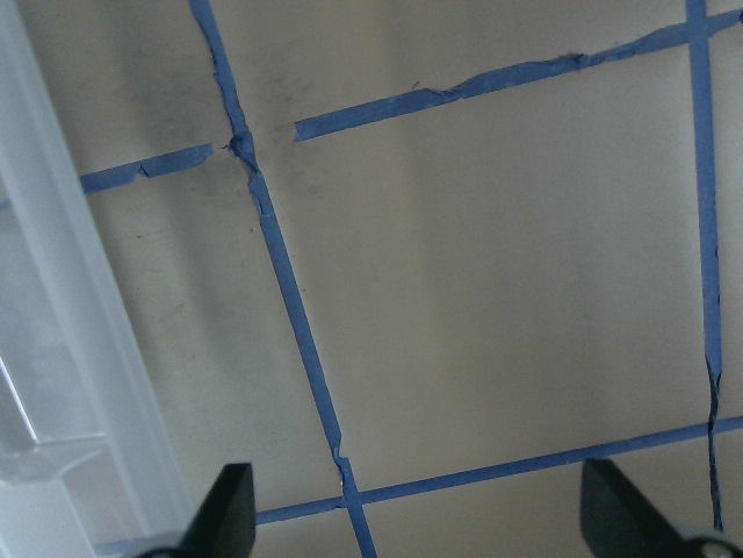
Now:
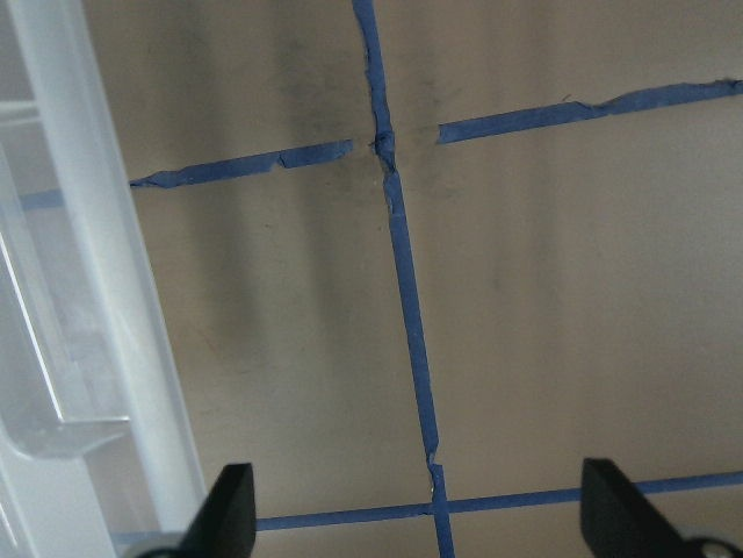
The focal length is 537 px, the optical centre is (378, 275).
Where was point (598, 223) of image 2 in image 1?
[465, 207]
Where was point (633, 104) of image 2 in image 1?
[482, 86]
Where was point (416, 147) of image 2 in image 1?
[275, 146]
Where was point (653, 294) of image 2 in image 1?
[528, 272]
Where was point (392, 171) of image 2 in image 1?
[255, 172]
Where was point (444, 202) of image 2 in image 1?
[311, 199]
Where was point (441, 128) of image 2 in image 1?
[297, 125]
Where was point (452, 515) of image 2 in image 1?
[365, 506]
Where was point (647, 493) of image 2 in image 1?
[551, 466]
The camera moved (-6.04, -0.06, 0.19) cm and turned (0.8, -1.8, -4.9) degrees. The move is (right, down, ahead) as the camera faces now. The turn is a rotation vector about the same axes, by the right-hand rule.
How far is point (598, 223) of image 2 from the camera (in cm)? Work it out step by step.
Same point in image 1: (465, 207)
Lens distortion: small
With the camera's turn undone = (465, 207) rotated by (-0.8, 1.8, 4.9) degrees = (487, 223)
Disparity in x = 487 − 598 = -111 px
Pixels from centre = 487 − 378 = 109 px
Depth = (focal length × move right − pixels from centre × move ahead) / disparity = (537 × (-6.04) − 109 × 0.19) / (-111) = (-3243.48 − 20.71) / (-111) = -3264.19 / (-111) = 29.4 cm
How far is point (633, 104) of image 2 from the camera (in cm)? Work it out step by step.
Same point in image 1: (482, 86)
Lens distortion: small
With the camera's turn undone = (482, 86) rotated by (-0.8, 1.8, 4.9) degrees = (515, 103)
Disparity in x = 515 − 633 = -118 px
Pixels from centre = 515 − 378 = 137 px
Depth = (focal length × move right − pixels from centre × move ahead) / disparity = (537 × (-6.04) − 137 × 0.19) / (-118) = (-3243.48 − 26.03) / (-118) = -3269.51 / (-118) = 27.7 cm
